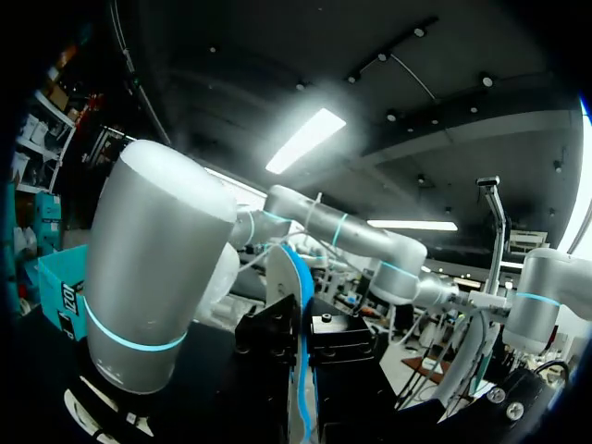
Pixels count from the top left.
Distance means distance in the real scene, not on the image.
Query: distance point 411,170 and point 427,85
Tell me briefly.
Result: I get 5.1 ft.
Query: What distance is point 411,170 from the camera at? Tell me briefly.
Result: It's 8.7 ft away.
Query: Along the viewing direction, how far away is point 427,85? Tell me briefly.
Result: The camera is 4.1 ft from point 427,85.
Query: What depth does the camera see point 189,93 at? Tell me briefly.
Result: Approximately 8.0 ft.
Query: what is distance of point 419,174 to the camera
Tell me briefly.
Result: It's roughly 8.6 ft from the lens.
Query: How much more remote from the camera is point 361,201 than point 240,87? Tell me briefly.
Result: Just about 6.8 ft.
